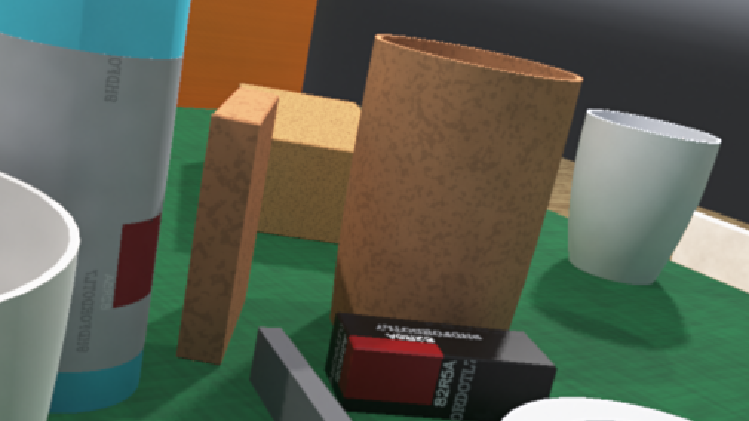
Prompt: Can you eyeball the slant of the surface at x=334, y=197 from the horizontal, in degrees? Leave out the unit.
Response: 90

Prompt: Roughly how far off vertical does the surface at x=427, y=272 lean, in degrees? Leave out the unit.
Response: 2

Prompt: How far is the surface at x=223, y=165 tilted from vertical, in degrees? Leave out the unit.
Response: 0

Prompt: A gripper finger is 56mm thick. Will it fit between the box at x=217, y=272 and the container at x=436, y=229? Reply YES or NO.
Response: NO

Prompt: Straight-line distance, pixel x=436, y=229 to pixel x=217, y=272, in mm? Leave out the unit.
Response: 91

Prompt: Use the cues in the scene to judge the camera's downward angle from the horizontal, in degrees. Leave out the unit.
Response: 14

